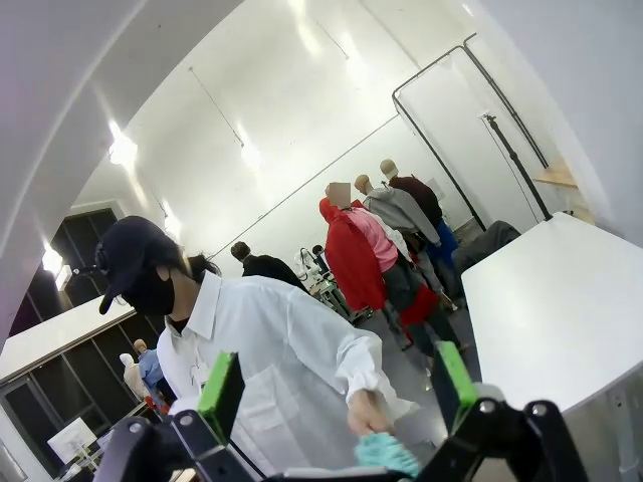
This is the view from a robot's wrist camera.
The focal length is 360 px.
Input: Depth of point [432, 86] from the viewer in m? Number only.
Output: 3.3
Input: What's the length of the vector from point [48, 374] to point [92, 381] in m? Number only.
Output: 0.9
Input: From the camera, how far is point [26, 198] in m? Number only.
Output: 1.8
